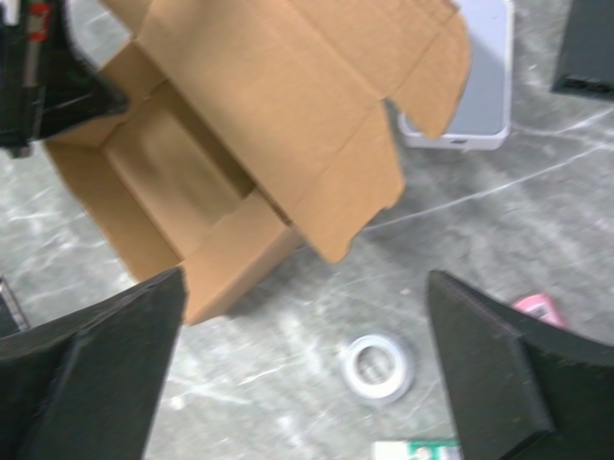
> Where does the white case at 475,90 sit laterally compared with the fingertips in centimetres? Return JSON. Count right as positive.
{"right_cm": 10.6}
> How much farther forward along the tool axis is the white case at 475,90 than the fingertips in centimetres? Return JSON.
{"answer_cm": 16.4}
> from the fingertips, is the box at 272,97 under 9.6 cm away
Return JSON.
{"answer": false}
